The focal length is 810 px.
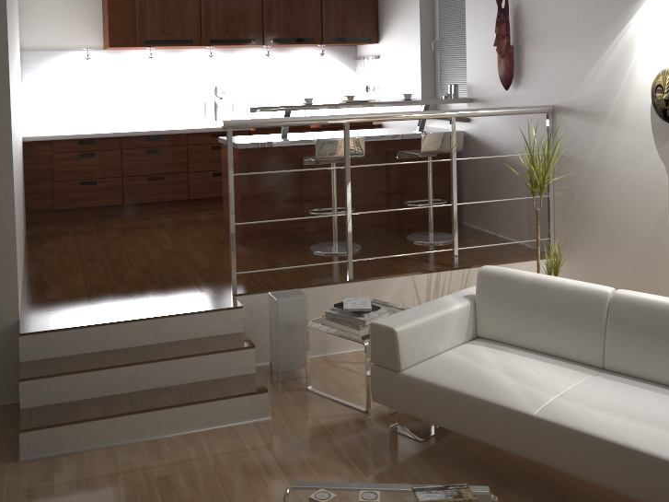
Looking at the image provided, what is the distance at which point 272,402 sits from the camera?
4570 mm

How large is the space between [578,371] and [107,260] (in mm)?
3478

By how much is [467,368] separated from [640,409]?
77 cm

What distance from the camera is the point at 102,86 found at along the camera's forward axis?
7.83 meters

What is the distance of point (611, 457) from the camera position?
3218mm

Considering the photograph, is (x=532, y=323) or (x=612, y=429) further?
(x=532, y=323)

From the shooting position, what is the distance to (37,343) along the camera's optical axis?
4376 millimetres

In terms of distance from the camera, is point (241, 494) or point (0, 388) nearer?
point (241, 494)

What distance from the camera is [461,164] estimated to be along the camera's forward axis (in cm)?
682

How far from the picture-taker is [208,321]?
468 centimetres

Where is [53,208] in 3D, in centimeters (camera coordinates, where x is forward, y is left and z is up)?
(735, 256, 38)

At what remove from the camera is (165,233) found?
6.80 metres

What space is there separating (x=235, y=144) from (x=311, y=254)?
1.04 meters

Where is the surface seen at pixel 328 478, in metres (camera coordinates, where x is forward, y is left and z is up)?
(3.78, 0.03, -0.98)

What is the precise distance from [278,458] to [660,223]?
8.30ft

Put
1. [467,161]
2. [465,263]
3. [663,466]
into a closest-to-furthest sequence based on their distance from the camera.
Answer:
1. [663,466]
2. [465,263]
3. [467,161]

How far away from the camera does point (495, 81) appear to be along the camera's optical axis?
615cm

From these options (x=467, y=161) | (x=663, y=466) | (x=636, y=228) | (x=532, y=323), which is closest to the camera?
(x=663, y=466)

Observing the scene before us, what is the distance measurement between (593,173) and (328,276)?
183 cm

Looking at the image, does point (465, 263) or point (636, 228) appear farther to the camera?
point (465, 263)

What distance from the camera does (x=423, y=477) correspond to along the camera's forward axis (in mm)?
3771

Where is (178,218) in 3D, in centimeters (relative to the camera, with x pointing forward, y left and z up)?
(744, 143, 30)

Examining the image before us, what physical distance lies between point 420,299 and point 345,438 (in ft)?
4.91
